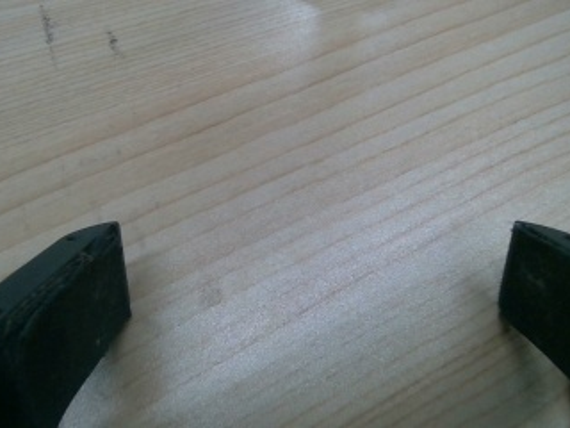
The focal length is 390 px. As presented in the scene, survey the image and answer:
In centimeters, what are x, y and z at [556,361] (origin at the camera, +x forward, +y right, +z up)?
(7.3, 5.1, -2.8)

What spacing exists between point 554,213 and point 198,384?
10.4 centimetres

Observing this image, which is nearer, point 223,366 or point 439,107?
point 223,366

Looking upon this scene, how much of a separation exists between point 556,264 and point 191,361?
0.254 ft

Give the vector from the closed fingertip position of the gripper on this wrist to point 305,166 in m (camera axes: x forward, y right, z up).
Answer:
(0.000, 0.000, 0.021)

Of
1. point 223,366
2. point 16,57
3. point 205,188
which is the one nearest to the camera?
point 223,366

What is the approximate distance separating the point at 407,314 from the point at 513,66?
99 mm

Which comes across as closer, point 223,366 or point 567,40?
point 223,366

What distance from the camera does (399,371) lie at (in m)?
0.09

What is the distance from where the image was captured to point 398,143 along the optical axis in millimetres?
119

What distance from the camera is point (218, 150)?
0.12 m

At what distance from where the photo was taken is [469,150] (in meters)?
0.12

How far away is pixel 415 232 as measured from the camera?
105 mm

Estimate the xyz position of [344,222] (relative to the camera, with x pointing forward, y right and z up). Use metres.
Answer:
(0.106, 0.016, -0.002)

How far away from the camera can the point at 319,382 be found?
8.7 cm

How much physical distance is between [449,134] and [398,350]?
6.9 cm

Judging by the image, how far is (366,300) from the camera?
0.315 ft

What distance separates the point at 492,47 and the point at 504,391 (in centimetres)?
11.5

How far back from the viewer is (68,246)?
0.07 m

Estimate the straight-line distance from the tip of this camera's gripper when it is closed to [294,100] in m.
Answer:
0.05

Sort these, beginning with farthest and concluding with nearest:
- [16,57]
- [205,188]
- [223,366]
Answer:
[16,57]
[205,188]
[223,366]

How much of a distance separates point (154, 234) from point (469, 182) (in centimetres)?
9.0

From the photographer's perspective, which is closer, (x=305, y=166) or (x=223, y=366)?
(x=223, y=366)

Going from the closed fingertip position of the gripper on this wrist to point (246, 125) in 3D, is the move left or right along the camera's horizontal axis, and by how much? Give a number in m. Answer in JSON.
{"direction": "left", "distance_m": 0.018}

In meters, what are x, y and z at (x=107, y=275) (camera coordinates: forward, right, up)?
(0.075, -0.035, -0.012)

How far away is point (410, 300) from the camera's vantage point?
0.316 ft

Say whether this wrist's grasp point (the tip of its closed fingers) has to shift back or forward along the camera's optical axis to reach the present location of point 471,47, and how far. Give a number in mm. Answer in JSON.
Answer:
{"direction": "forward", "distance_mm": 26}
